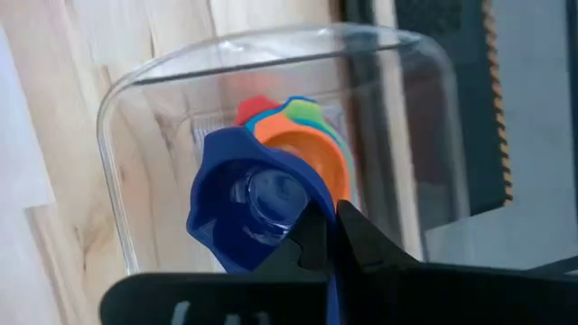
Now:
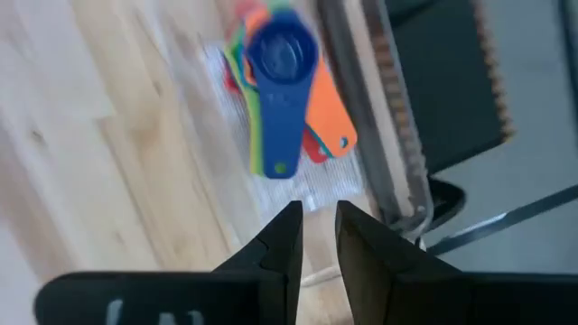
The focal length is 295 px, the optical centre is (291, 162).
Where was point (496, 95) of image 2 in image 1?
[504, 155]
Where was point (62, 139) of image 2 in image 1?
out of view
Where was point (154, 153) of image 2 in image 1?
[105, 257]
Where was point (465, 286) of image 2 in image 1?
on the gripper
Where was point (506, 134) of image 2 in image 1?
[509, 196]
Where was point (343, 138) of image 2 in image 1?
hidden
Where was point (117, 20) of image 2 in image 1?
[79, 74]
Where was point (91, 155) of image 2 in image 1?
[10, 254]
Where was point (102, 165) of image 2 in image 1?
[25, 269]
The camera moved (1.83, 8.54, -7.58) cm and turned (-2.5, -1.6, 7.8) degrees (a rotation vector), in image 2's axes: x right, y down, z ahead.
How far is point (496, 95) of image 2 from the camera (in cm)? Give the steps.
Match in image 1: (504, 155)
Lens distortion: small
With the camera's turn undone = (504, 155) rotated by (2.5, 1.6, -7.8) degrees = (514, 112)
Disparity in x = 514 - 496 = 18 px
Pixels from centre = 514 - 291 = 223 px
Depth = (focal length * move right - pixels from centre * move ahead) / disparity = (295 * 1.83 - 223 * (-7.58)) / 18 = (539.85 - (-1690.34)) / 18 = 2230.19 / 18 = 123.9 cm
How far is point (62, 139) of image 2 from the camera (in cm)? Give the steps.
Match in image 1: out of view, so can't triangulate
Depth ≈ 27.6 cm
